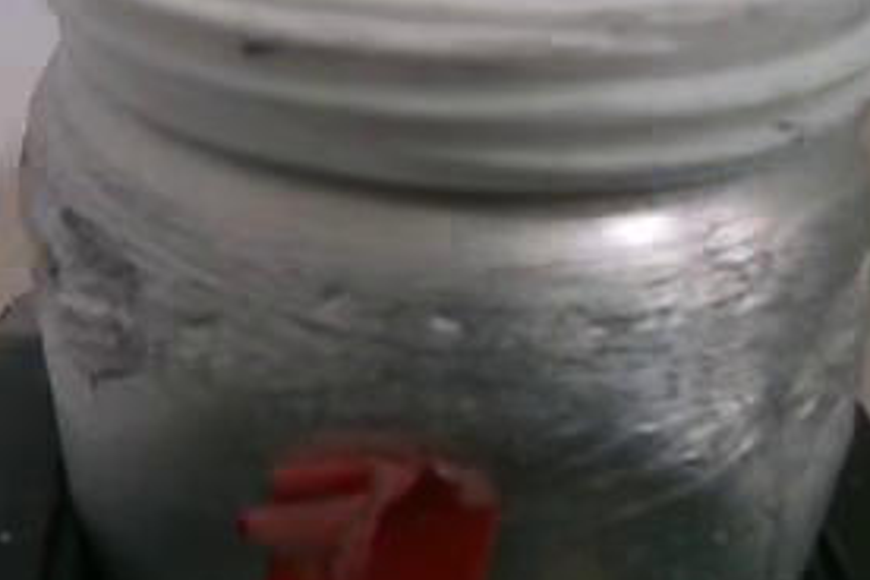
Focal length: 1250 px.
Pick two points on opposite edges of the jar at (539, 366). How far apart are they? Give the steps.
Physical size ≈ 4.1 cm
Opposite edges: (48, 352), (858, 376)
Size in pixels = √((858 − 48)² + (376 − 352)²) = 810 px
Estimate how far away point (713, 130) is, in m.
0.053
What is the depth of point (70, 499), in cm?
6.7
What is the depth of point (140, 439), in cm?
6.0
